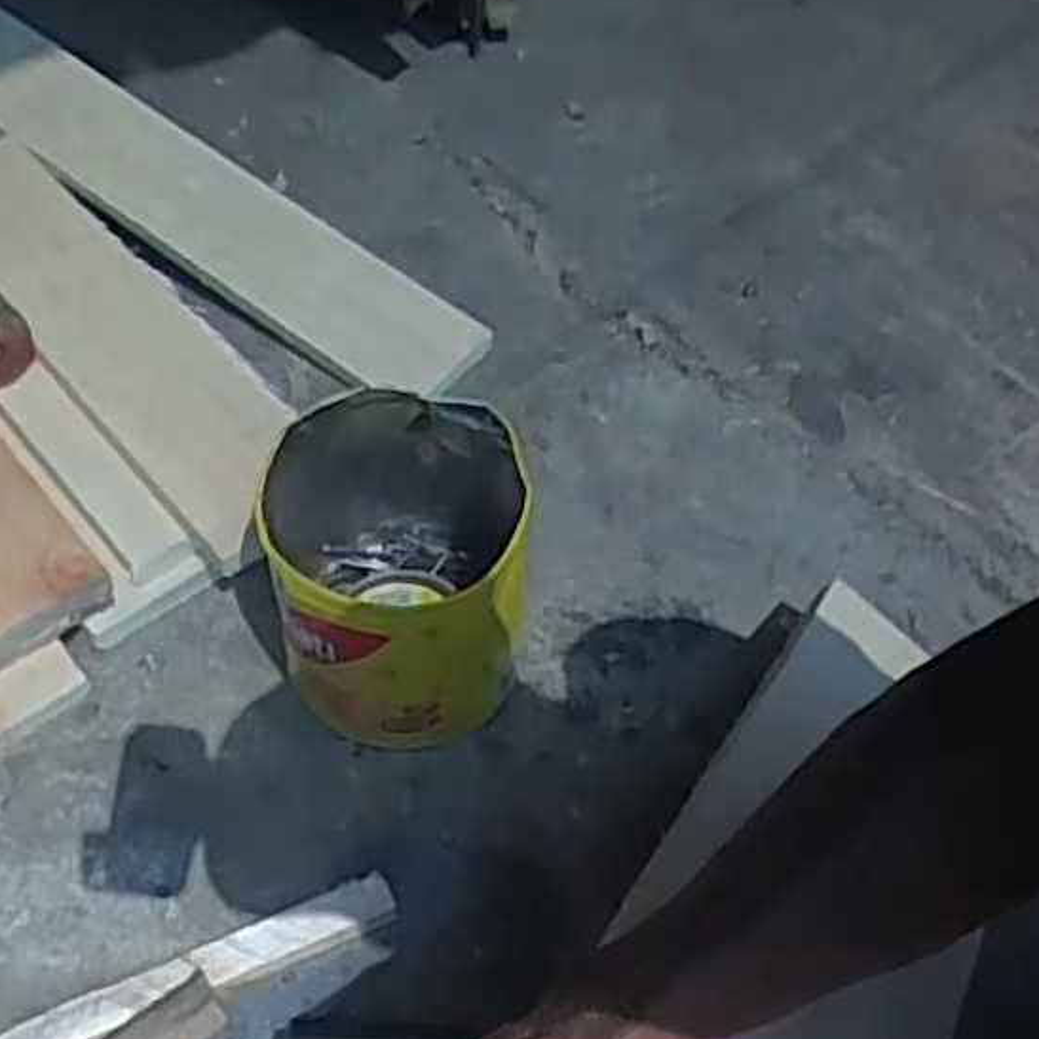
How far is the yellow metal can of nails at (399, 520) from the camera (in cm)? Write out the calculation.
Opposite edges: (392, 388), (392, 748)
Physical size ≈ 20.6 cm
Size in pixels = 748 − 388 = 360 px
Focal length ≈ 1230 px
Distance from the camera = focal length × physical size / size in pixels = 1230 × 20.6 / 360 = 70.4 cm
